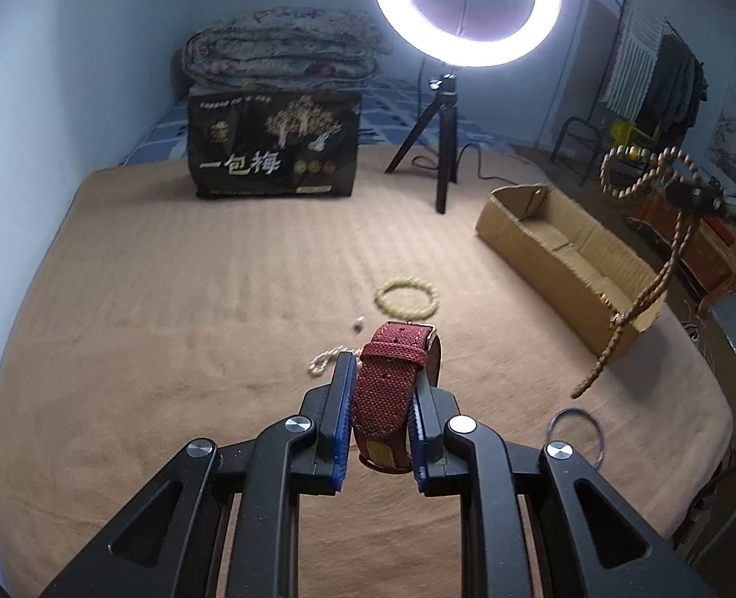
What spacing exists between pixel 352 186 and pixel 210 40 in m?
0.84

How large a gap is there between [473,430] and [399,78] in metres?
1.72

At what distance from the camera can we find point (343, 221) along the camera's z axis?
1.292 feet

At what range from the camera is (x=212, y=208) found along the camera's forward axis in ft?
1.25

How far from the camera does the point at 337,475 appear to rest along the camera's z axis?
6.9cm

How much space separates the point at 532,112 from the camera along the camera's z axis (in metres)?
1.68

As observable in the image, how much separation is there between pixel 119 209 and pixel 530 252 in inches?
22.11

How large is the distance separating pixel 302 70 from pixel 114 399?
110.1 centimetres

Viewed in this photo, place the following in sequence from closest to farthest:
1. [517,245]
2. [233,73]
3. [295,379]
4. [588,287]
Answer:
1. [295,379]
2. [588,287]
3. [517,245]
4. [233,73]

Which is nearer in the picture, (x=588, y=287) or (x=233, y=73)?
(x=588, y=287)

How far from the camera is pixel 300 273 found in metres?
0.32

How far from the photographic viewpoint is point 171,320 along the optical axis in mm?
260

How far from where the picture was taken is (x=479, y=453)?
0.220 feet

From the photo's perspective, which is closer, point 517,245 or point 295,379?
point 295,379

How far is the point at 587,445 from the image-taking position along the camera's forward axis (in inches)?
8.78

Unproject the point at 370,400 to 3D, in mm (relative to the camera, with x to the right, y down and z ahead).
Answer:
(1, 30, 92)

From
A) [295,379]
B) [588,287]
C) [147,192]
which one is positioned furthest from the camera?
[147,192]

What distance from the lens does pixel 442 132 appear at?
1.317 ft

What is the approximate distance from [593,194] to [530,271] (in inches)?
68.88

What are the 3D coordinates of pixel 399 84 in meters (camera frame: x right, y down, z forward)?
(0.138, -0.971, 1.222)

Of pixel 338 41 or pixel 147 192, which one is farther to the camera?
pixel 338 41

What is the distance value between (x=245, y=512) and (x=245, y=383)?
0.20 metres

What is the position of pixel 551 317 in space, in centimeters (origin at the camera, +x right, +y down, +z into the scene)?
(21.0, 2.4, 32.5)
